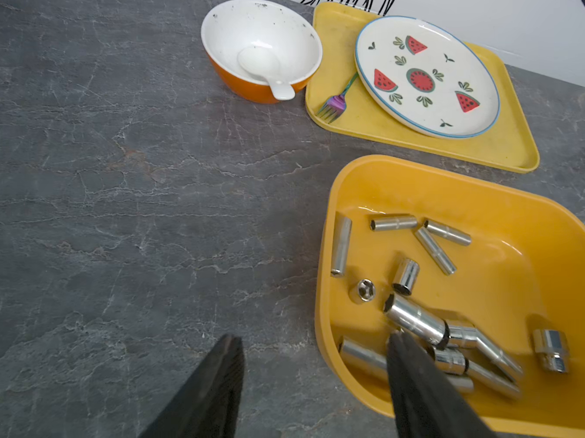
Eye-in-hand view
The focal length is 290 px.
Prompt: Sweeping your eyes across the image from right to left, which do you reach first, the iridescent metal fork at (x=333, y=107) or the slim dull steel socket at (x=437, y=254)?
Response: The slim dull steel socket

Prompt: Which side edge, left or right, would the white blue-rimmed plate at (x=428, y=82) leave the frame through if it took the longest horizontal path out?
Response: Left

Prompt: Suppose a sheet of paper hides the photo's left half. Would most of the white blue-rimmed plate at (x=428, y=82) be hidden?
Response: No

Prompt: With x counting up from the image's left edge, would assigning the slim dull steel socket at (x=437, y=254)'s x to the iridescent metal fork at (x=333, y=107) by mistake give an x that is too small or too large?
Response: Too large

